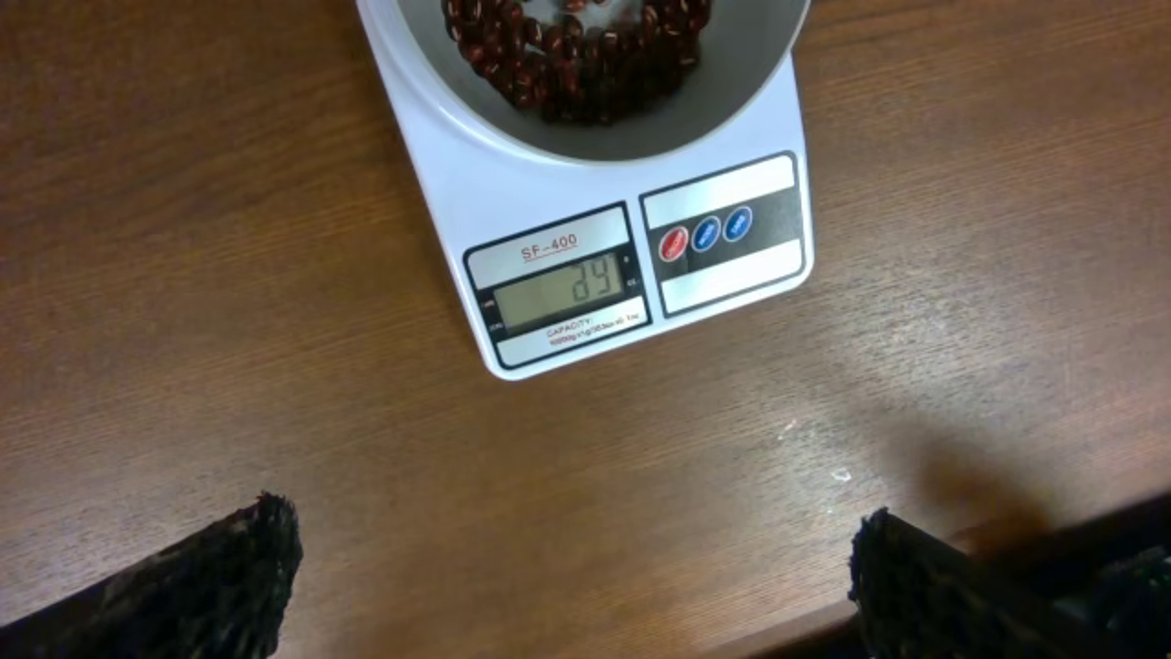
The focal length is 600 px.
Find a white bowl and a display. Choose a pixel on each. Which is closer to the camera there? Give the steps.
White bowl: at (745, 39), depth ≈ 18.4 cm
Display: at (568, 290), depth ≈ 24.6 cm
Comparison: 18.4 < 24.6
Closer: white bowl
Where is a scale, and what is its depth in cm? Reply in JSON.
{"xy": [604, 253], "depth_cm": 24.4}
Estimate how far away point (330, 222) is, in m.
0.240
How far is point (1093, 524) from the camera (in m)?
0.366
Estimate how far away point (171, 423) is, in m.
0.251
